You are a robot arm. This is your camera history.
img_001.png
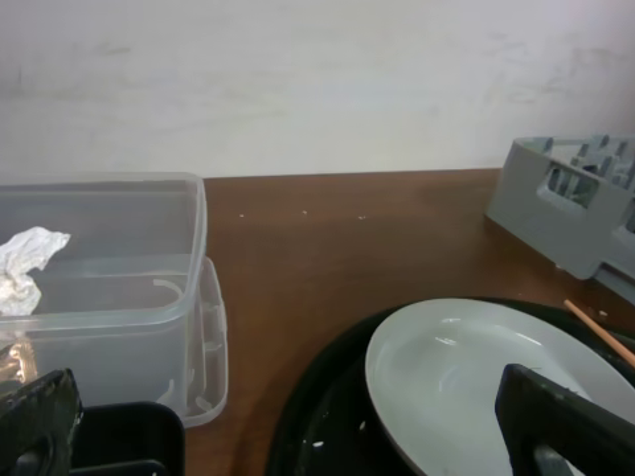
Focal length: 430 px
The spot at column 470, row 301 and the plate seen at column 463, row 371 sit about 6 cm from each other.
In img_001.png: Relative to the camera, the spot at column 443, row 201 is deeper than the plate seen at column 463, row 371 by 28 cm.
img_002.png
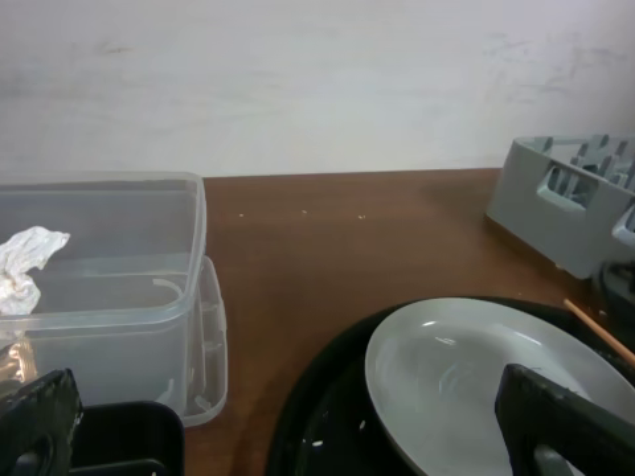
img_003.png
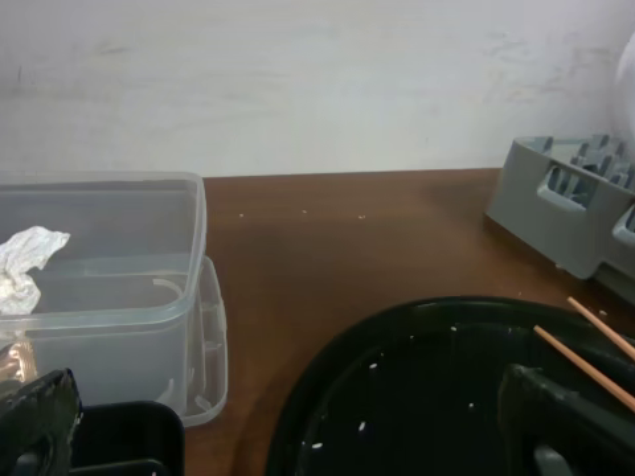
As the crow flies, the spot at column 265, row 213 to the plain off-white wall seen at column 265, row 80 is 18 cm.
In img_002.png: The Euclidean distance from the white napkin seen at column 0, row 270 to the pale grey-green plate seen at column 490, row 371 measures 38 cm.
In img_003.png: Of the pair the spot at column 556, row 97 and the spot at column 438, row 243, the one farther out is the spot at column 556, row 97.
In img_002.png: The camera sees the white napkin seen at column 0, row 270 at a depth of 31 cm.
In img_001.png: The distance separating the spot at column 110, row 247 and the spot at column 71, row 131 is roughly 25 cm.
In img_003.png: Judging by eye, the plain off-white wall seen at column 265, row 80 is 57 cm from the camera.
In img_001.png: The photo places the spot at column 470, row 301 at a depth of 37 cm.
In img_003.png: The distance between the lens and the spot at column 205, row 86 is 55 cm.
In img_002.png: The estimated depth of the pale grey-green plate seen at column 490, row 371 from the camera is 33 cm.
